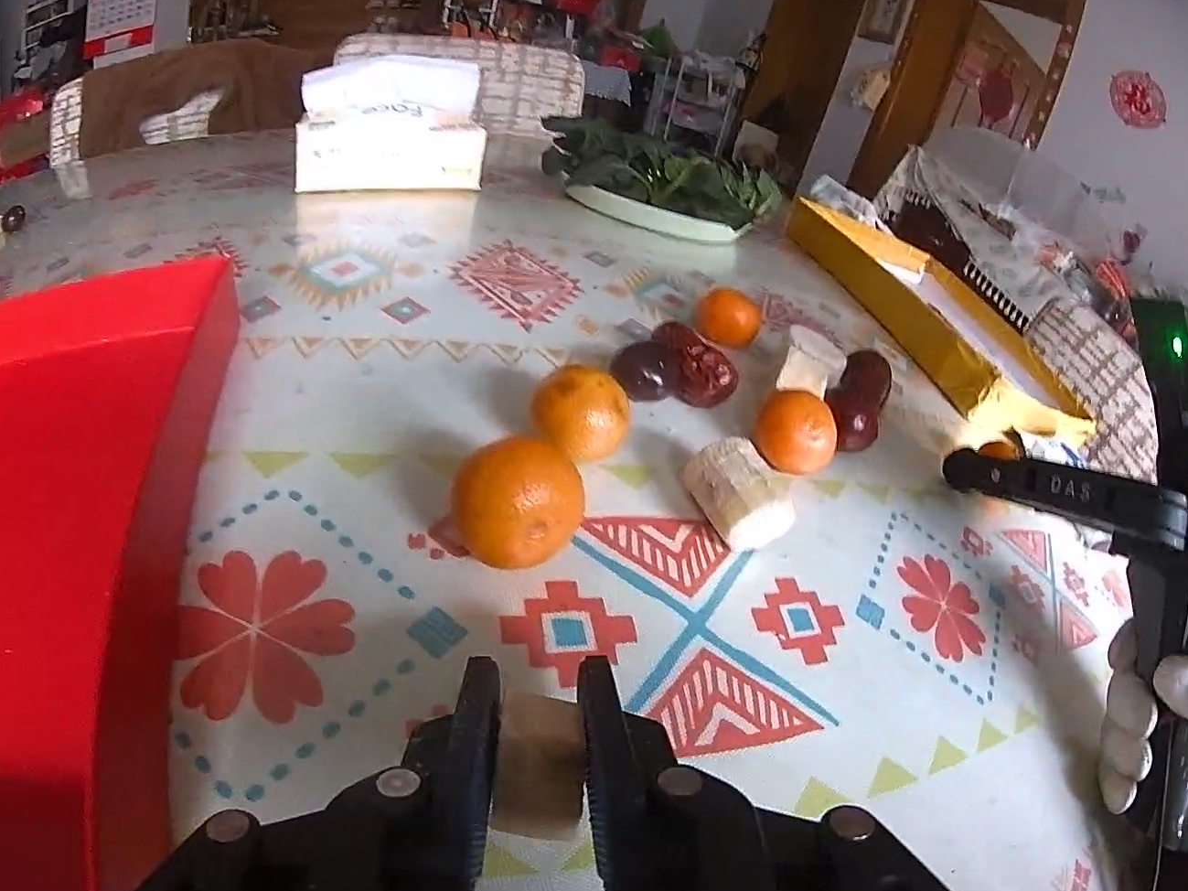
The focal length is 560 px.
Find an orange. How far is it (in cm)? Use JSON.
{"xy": [578, 406], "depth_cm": 17.1}
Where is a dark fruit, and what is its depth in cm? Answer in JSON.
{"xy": [644, 370], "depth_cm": 20.6}
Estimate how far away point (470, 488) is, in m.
0.139
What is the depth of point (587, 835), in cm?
11.5
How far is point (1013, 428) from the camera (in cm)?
30.9
